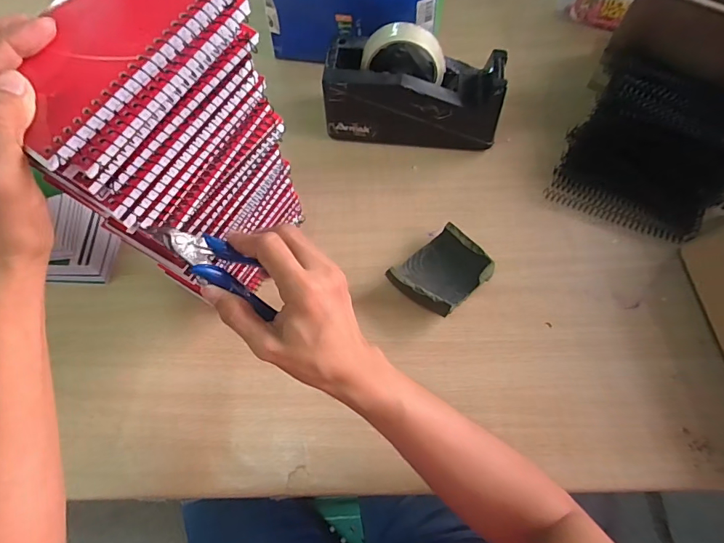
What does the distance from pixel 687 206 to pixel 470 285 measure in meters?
0.273

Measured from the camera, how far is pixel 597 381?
45.0 cm

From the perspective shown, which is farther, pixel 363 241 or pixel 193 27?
pixel 363 241

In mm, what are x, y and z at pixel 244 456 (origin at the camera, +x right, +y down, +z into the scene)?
(-117, 185, 416)

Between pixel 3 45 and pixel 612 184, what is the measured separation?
0.591 meters

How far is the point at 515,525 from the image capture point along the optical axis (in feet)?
1.019

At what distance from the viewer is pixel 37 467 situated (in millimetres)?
249

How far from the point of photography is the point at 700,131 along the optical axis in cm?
48.4

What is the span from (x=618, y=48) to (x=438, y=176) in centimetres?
30.6

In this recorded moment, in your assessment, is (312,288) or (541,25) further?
(541,25)

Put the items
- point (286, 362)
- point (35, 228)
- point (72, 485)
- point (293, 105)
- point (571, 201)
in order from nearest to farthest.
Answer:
point (35, 228), point (286, 362), point (72, 485), point (571, 201), point (293, 105)

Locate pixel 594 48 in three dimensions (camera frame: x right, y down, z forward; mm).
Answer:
(326, -313, 618)

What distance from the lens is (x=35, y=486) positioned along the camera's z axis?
246 millimetres

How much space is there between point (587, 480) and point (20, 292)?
485 millimetres

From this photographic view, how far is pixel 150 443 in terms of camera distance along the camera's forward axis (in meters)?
0.421

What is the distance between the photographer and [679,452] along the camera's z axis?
1.390 feet

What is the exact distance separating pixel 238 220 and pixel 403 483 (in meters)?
0.286

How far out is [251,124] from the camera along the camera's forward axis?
0.321 m

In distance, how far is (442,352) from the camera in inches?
17.92

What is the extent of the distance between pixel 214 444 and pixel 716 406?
0.513 meters

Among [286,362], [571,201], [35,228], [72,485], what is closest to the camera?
[35,228]

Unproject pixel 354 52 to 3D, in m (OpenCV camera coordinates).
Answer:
(-0.009, -0.251, 0.497)

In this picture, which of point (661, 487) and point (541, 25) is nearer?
point (661, 487)
